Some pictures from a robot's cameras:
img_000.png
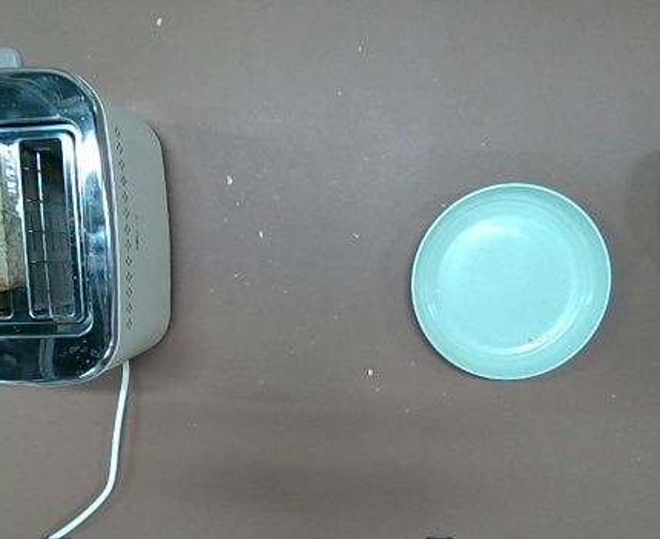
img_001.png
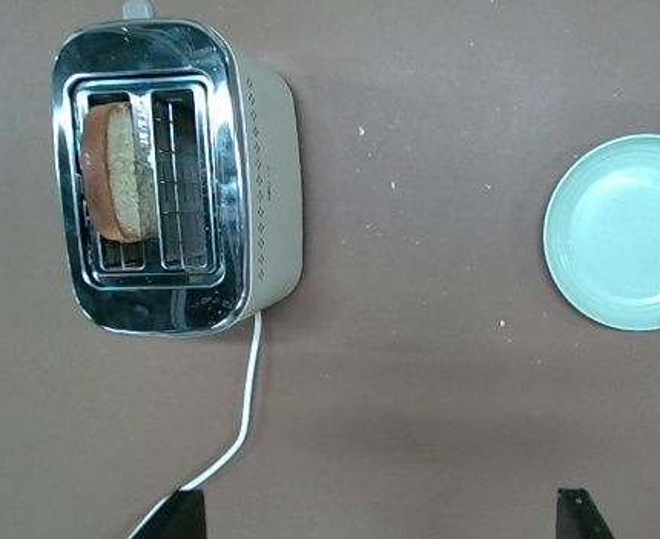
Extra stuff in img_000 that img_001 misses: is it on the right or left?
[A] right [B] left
A
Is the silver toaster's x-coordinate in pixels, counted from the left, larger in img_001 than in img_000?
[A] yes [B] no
A
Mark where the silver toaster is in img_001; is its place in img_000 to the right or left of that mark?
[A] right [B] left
B
